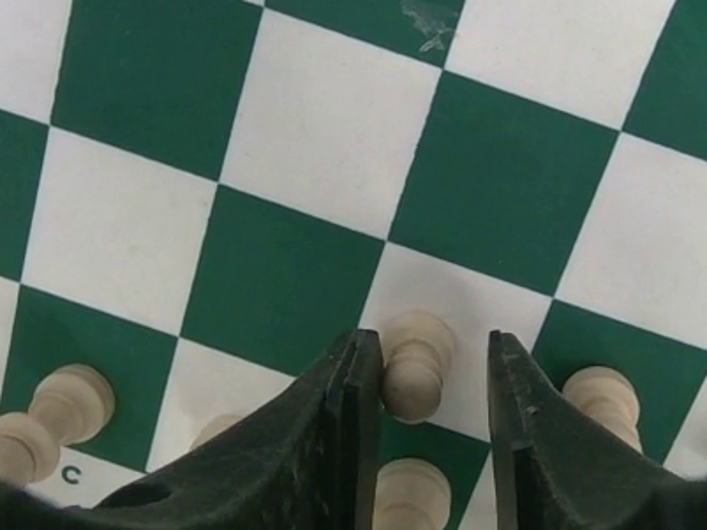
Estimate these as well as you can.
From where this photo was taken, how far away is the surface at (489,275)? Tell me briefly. Somewhere near 15.8 cm.
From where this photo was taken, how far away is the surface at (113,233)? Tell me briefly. Somewhere near 17.2 cm.
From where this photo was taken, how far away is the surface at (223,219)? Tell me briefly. Somewhere near 16.6 cm.
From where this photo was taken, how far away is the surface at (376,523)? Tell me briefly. Somewhere near 15.9 cm.
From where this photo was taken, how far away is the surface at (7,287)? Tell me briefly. Somewhere near 18.1 cm.
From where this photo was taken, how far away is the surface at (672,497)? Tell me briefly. Somewhere near 3.3 cm.
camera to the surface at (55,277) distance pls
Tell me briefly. The depth is 17.8 cm.
